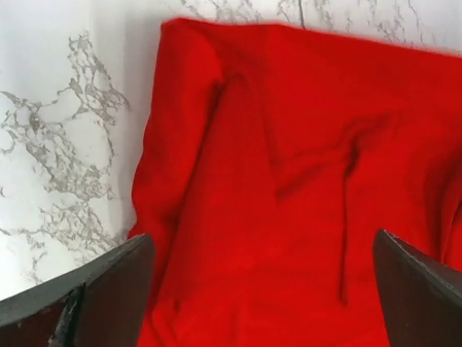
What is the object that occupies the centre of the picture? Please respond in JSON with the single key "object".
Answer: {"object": "red cloth"}
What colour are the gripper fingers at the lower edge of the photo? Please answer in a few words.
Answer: Dark grey or black.
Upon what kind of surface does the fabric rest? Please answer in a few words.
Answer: On a white, marble-patterned surface.
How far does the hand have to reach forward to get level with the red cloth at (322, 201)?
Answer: 0.115 metres.
